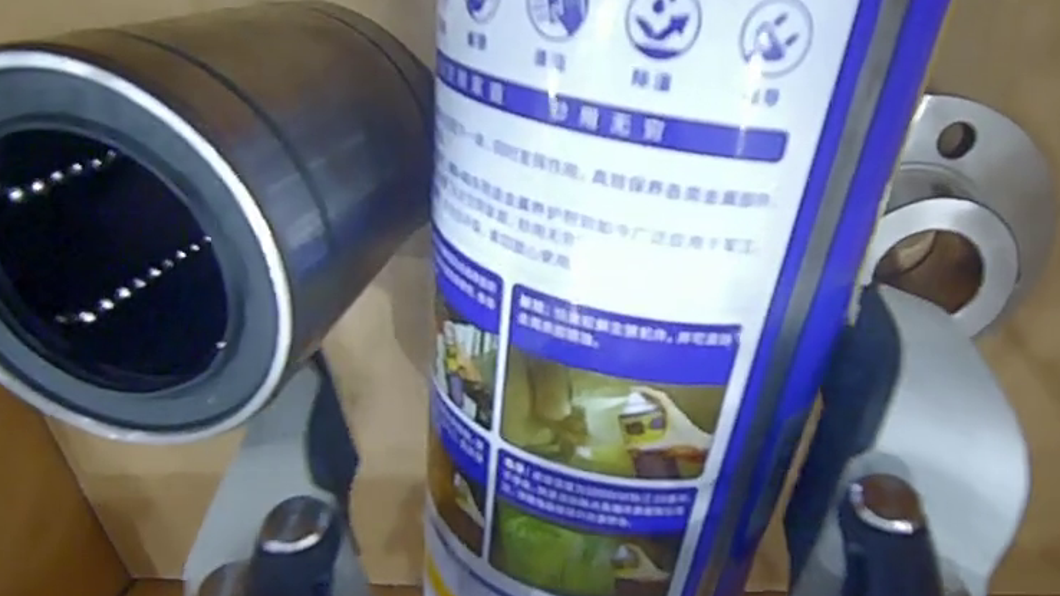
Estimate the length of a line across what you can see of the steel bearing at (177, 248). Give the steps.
Real size ≈ 5.1 cm
Opposite edges: (144, 25), (205, 436)
Apparent size = sqrt((205 - 144)^2 + (436 - 25)^2) = 416 px
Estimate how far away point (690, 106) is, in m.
0.067
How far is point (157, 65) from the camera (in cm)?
7.2
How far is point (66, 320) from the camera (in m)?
0.090
